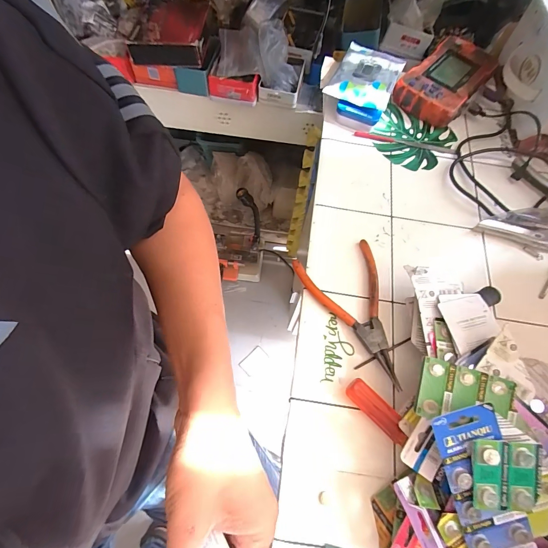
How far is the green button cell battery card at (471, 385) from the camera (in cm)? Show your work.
Endpoints: (418, 386), (512, 405)
Real span: about 8.3 cm
Apparent span = sqrt((512 - 418)^2 + (405 - 386)^2) = 96 px
Focal length: about 310 px
Distance from the camera = focal length * real span / apparent span = 310 * 8.3 / 96 = 26.8 cm
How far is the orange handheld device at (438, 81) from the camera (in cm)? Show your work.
Endpoints: (473, 43), (412, 116)
Real span: about 14.8 cm
Apparent span = sqrt((473 - 412)^2 + (116 - 43)^2) = 95 px
Distance from the camera = focal length * real span / apparent span = 310 * 14.8 / 95 = 48.3 cm
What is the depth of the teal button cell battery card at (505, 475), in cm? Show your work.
Endpoints: (502, 440), (502, 510)
Real span: about 5.3 cm
Apparent span = 510 - 440 = 70 px
Distance from the camera = focal length * real span / apparent span = 310 * 5.3 / 70 = 23.5 cm
